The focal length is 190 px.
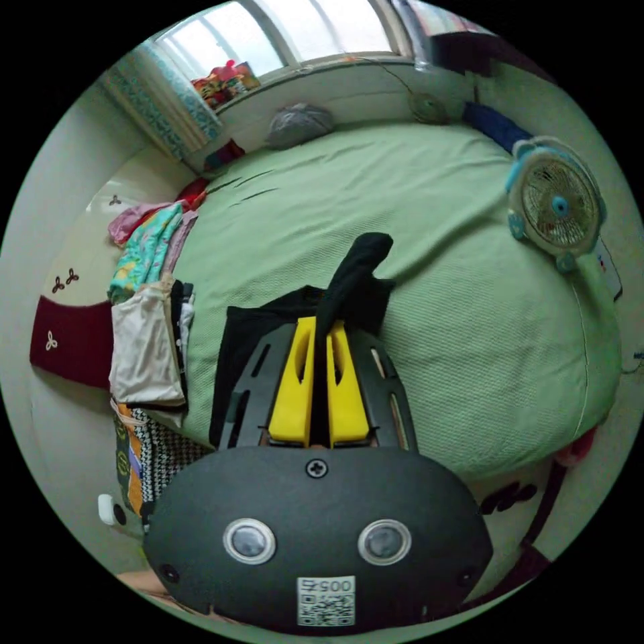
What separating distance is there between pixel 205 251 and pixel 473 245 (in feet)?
2.844

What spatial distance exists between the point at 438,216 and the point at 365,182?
0.914 feet

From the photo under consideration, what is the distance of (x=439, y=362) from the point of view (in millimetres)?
288

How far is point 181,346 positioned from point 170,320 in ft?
0.274

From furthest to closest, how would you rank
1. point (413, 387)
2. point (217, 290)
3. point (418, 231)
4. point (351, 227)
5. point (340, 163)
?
point (340, 163), point (217, 290), point (351, 227), point (418, 231), point (413, 387)

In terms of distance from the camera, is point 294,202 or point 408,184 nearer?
point 408,184

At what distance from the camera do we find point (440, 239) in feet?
1.084

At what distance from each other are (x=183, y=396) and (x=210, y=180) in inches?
55.93

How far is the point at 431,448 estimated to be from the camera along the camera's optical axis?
24.8 centimetres

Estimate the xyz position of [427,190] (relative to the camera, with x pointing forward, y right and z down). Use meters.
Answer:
(0.411, 0.312, -0.394)

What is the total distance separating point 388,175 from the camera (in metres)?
0.480

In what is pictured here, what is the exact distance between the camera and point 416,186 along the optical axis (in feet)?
1.400

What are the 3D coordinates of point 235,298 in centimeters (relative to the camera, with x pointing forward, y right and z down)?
(47.4, -22.8, -7.6)

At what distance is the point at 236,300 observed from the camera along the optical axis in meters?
0.471

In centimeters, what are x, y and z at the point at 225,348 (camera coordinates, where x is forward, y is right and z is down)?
(42.7, -23.2, 5.2)

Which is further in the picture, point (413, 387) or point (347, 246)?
point (347, 246)

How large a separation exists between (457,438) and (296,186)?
0.866 m

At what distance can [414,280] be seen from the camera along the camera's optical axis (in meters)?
0.342

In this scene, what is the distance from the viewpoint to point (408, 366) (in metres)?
0.307

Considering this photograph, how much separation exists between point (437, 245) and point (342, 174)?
1.546ft

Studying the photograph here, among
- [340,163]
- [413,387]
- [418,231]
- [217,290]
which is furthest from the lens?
[340,163]

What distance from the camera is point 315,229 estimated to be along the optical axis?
46.8 cm

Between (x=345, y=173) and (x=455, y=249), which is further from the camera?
(x=345, y=173)
